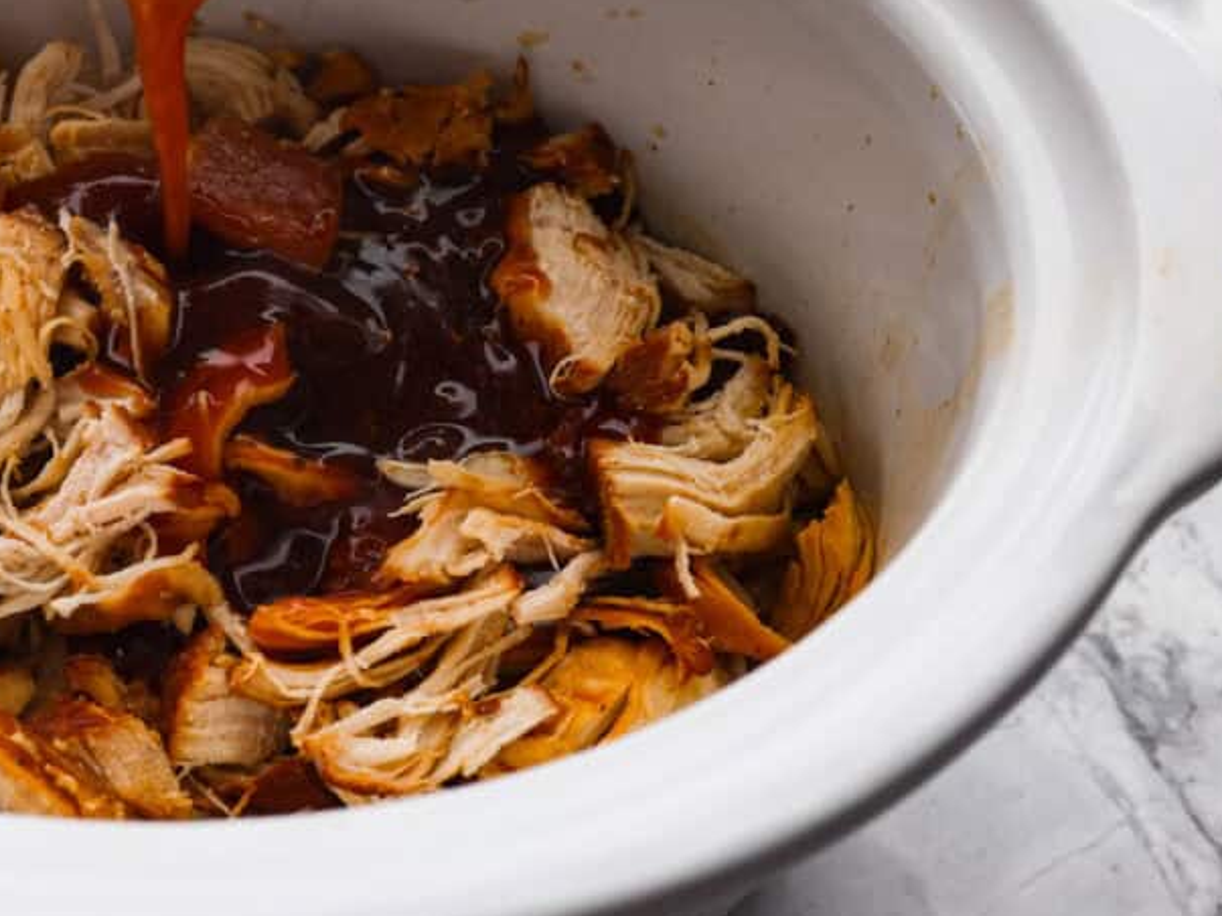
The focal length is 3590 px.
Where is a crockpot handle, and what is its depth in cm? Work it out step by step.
Position in the image: (1184, 274)
Endpoints: (1170, 31), (1198, 493)
Size in pixels = sqrt((1198 - 1170)^2 + (493 - 31)^2) = 463 px
Real size ≈ 7.1 cm
Depth = focal length * real size / size in pixels = 3590 * 7.1 / 463 = 55.1 cm
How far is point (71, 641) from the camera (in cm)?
63.0
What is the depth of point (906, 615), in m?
0.530
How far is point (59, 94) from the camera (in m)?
0.692
